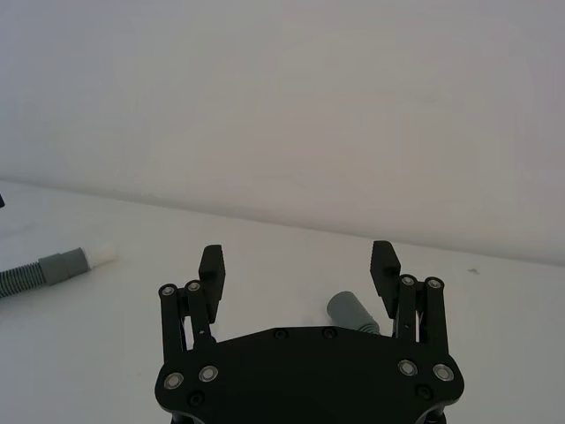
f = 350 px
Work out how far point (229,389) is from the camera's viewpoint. Roughly 10.0 cm
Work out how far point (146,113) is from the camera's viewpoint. Roughly 44.0 cm
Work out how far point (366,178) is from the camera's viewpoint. Roughly 40.1 cm
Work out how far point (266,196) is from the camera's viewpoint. Roughly 44.7 cm
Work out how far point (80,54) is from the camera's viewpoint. Roughly 42.5 cm
